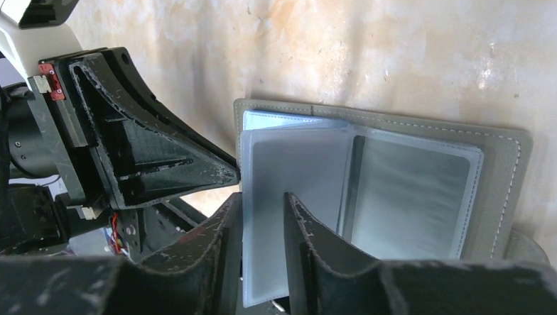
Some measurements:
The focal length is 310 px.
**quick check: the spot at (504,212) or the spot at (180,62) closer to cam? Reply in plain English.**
Closer: the spot at (504,212)

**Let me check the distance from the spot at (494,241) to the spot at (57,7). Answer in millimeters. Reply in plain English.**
Estimated: 254 millimetres.

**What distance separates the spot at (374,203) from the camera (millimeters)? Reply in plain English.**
Somewhere near 165 millimetres.

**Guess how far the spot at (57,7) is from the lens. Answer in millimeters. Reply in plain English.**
Roughly 170 millimetres from the viewpoint.

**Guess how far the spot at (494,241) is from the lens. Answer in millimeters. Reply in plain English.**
The spot at (494,241) sits about 134 millimetres away.

